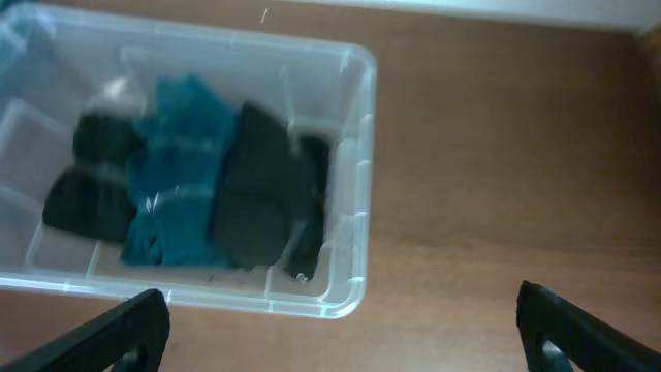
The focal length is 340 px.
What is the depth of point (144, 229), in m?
0.34
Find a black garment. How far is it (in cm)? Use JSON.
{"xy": [88, 208], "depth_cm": 37.0}
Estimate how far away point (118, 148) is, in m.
0.39
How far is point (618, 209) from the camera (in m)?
0.47
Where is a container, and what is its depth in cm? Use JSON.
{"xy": [86, 60], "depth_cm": 40.6}
